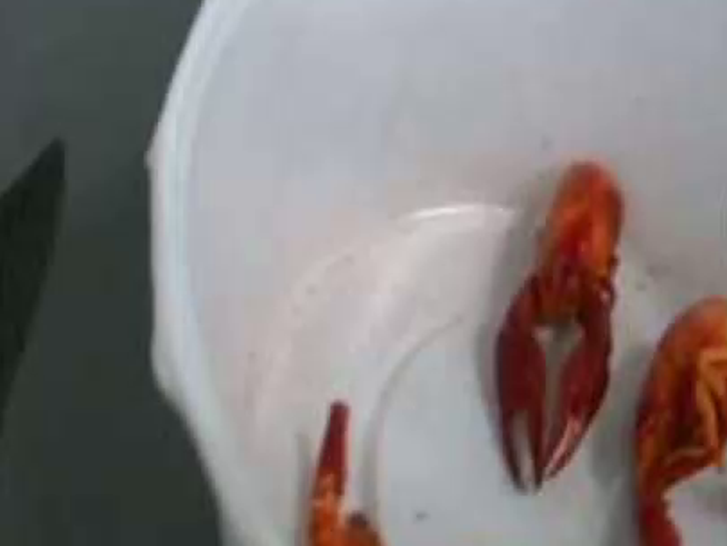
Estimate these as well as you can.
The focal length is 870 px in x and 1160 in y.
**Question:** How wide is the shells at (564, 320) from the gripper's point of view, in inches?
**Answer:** 1.3in

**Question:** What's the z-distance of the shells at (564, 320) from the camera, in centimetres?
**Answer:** 27.8cm

